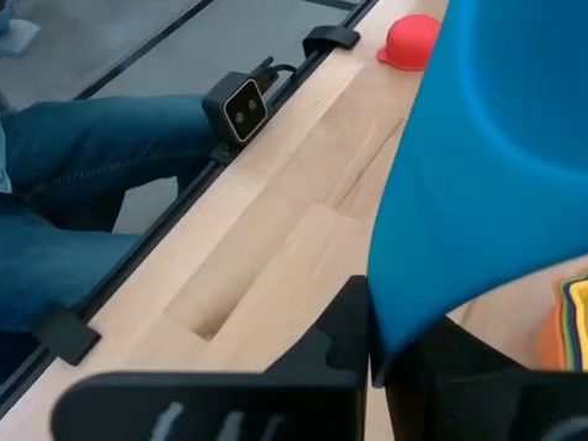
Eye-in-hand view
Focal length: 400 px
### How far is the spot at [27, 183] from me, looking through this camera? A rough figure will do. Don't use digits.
seven hundred fifty-seven millimetres

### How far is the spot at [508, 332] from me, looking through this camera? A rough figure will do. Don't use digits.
two hundred thirty-one millimetres

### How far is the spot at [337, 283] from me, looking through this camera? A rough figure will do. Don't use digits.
two hundred seventy-five millimetres

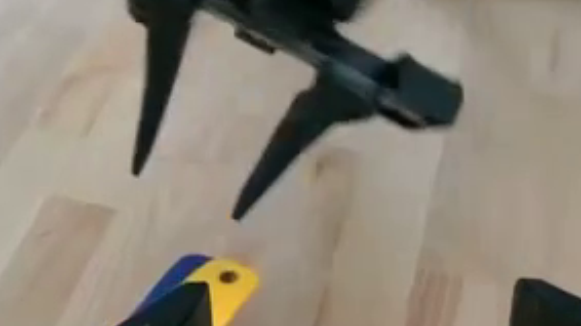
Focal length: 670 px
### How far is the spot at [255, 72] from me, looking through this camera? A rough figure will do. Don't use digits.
four hundred eighty-four millimetres

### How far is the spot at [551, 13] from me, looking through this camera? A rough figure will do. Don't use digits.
five hundred two millimetres

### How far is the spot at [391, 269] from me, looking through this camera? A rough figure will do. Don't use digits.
three hundred seventy-four millimetres

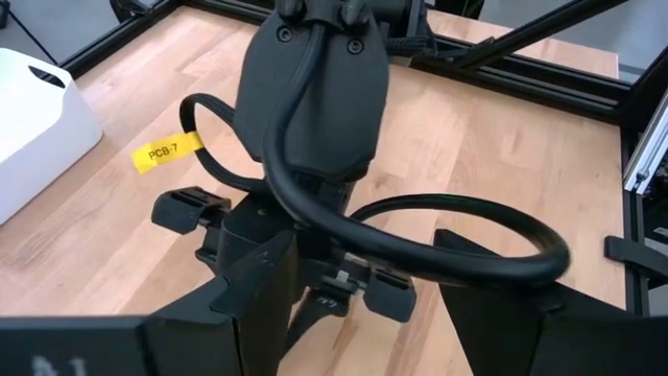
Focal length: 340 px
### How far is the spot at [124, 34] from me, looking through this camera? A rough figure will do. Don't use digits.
five hundred thirty millimetres

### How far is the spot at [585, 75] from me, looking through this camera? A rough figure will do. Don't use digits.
four hundred seventy-four millimetres

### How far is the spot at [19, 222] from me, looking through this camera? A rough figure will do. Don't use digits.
three hundred fifty millimetres

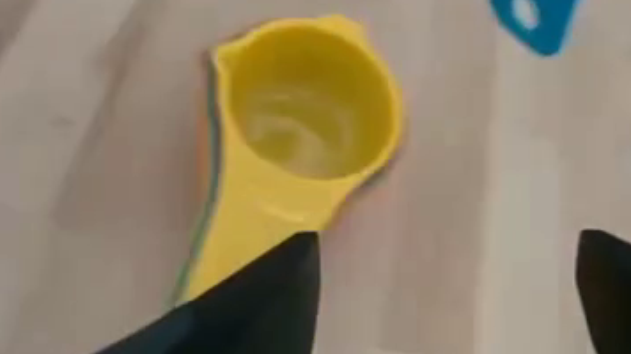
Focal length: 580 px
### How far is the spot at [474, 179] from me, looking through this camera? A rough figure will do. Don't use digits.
two hundred ninety-eight millimetres

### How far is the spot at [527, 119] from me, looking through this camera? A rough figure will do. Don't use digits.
three hundred twenty-four millimetres

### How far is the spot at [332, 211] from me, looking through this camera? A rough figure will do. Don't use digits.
two hundred three millimetres

